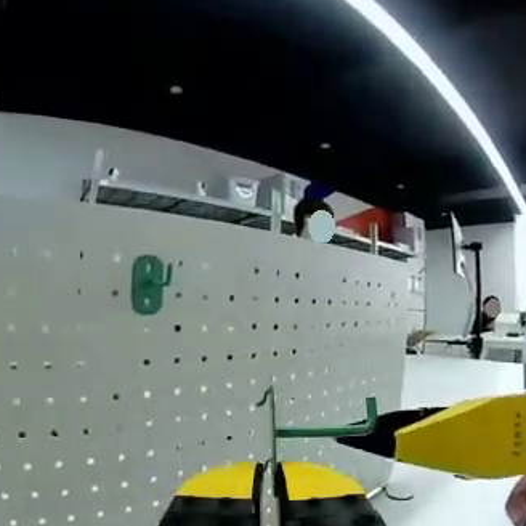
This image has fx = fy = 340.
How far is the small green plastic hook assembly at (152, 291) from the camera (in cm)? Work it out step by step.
Real span ≈ 4.5 cm
Edge pixels: (152, 255), (152, 315)
Span in pixels = 315 − 255 = 60 px
Distance from the camera = focal length × real span ÷ span in pixels = 340 × 4.5 ÷ 60 = 25.5 cm
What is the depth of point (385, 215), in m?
4.61
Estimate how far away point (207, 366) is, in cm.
28.1
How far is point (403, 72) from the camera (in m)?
2.14
